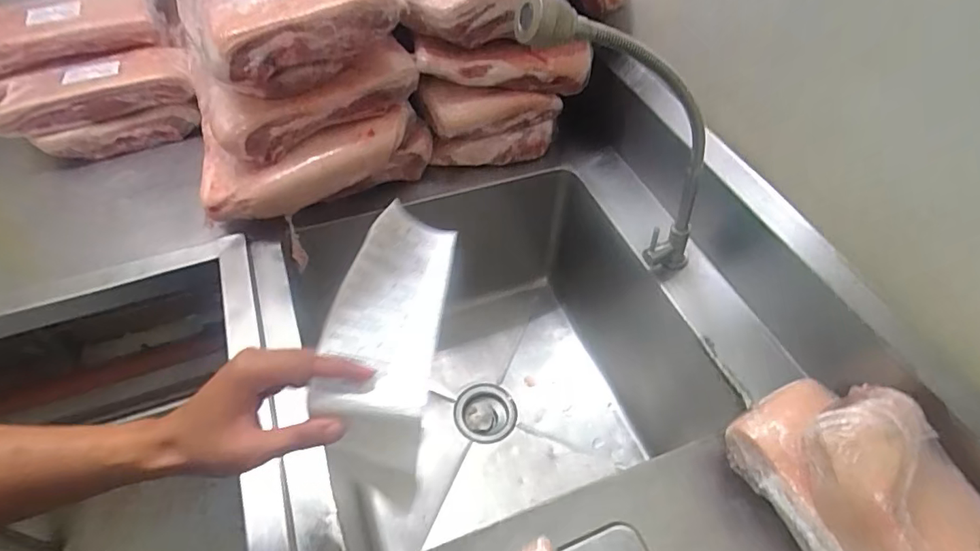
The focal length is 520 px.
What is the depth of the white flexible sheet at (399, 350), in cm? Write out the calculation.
Opposite edges: (399, 200), (353, 476)
True size ≈ 22.8 cm
Size in the image = sqrt((399 - 353)^2 + (476 - 200)^2) = 280 px
Distance = focal length * true size / size in the image = 520 * 22.8 / 280 = 42.3 cm
